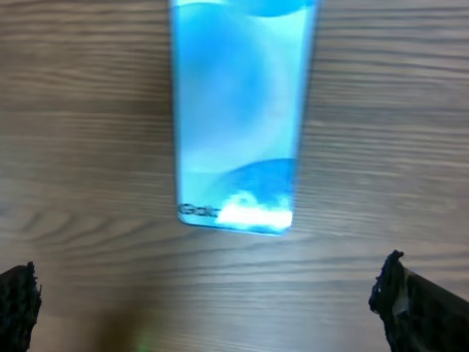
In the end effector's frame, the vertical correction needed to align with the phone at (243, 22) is 0.064 meters up.
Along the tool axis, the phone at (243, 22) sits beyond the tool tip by 0.119 meters.
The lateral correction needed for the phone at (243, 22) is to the right.
